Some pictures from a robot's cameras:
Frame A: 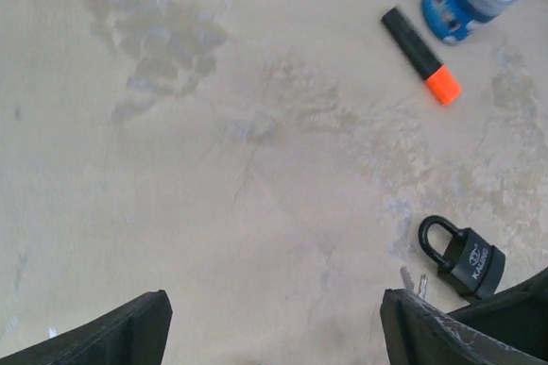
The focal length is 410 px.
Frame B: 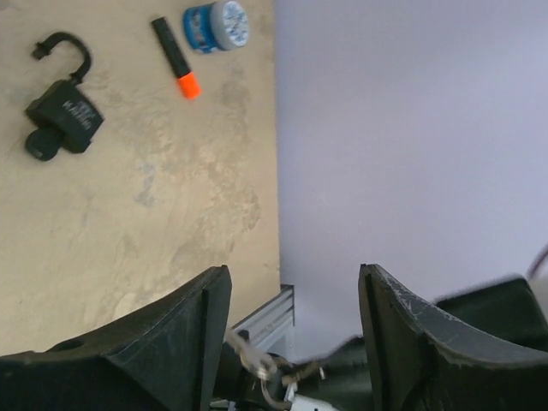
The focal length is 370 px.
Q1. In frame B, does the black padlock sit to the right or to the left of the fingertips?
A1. left

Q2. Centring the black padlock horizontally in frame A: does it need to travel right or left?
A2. left

